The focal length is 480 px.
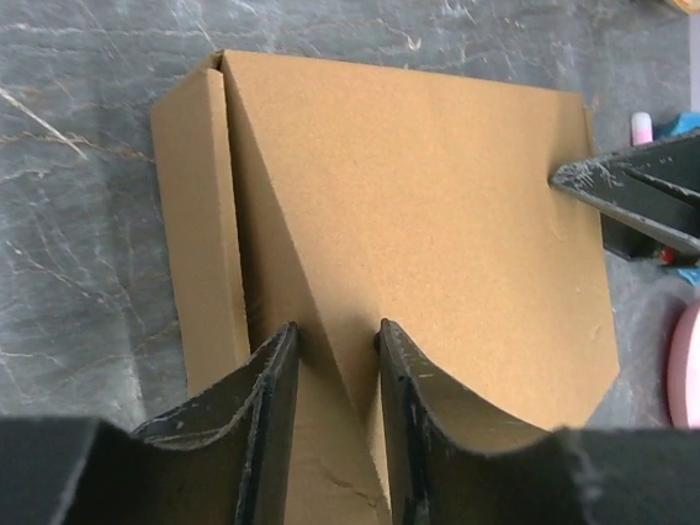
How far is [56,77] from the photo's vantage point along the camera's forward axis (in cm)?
17.7

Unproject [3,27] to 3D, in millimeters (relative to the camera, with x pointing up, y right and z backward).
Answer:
(82, -121, -167)

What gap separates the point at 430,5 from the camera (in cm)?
30.7

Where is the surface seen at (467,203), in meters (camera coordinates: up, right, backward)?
(0.025, 0.051, -0.209)

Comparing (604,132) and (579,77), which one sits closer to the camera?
(579,77)

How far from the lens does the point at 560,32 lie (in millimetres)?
410

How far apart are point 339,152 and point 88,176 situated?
3.91 inches

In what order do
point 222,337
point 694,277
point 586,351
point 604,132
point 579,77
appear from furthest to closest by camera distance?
point 694,277, point 604,132, point 579,77, point 586,351, point 222,337

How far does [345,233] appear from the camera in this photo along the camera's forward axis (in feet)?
0.51

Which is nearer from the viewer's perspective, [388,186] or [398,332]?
[398,332]

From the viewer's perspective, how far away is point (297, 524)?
0.530 ft

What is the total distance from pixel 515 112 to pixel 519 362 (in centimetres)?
13.0

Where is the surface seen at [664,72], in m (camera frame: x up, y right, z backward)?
(0.220, 0.364, -0.561)

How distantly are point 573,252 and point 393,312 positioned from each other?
16.9 cm

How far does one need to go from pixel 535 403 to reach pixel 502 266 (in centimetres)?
6.8

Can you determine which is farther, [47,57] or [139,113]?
[139,113]

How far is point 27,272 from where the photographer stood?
0.17 metres

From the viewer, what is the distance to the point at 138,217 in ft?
0.64

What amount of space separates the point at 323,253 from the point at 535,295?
0.458ft

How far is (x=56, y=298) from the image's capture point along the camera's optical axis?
17.6 cm

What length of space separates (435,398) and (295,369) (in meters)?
0.05

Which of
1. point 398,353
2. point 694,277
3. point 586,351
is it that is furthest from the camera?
point 694,277

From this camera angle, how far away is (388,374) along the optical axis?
11.4cm
